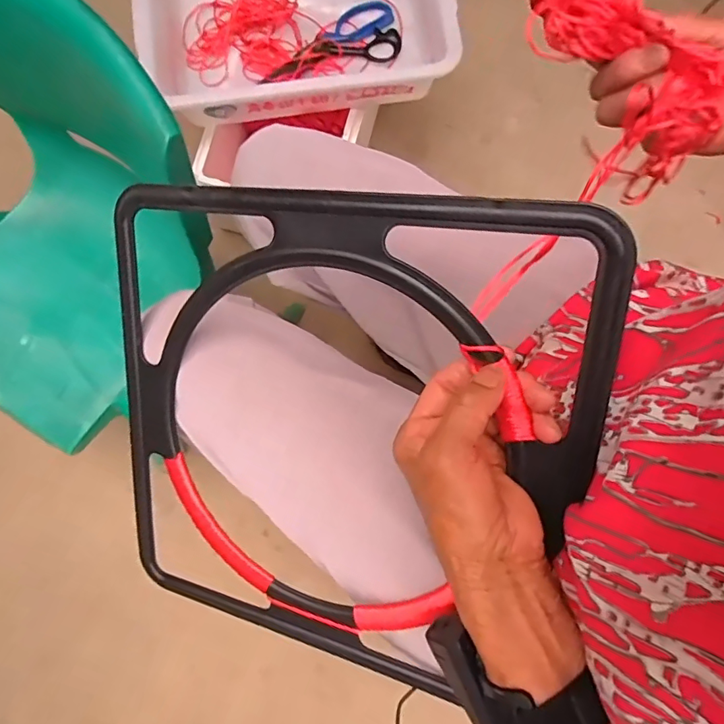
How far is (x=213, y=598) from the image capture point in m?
0.404

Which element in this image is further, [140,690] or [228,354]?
[140,690]

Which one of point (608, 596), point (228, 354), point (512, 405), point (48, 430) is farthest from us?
point (48, 430)

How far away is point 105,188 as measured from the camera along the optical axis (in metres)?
0.565

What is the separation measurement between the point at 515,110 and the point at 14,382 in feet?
2.872

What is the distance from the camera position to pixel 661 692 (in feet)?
0.590

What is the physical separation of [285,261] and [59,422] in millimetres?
379

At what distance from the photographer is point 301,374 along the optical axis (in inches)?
14.84

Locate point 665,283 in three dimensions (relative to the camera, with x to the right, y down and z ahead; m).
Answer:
(0.232, -0.061, 0.373)

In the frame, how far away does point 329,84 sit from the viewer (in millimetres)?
635

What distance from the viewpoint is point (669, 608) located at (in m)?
0.185

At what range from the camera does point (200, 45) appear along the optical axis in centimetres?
73.2

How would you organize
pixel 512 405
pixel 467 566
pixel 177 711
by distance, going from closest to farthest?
pixel 467 566 → pixel 512 405 → pixel 177 711

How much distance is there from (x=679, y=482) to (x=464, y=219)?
159 millimetres

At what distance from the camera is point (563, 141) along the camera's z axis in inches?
34.02

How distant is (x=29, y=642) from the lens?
729 mm

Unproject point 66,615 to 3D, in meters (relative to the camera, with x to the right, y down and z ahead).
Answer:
(-0.431, 0.368, 0.722)

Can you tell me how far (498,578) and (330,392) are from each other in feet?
0.604

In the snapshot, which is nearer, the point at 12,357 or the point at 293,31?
the point at 12,357

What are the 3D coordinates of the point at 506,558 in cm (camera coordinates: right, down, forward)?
(7.0, 9.5, 24.0)

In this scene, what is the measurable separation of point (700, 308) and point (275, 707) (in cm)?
75.1

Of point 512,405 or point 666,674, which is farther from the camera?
point 512,405

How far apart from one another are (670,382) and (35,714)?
0.912 m
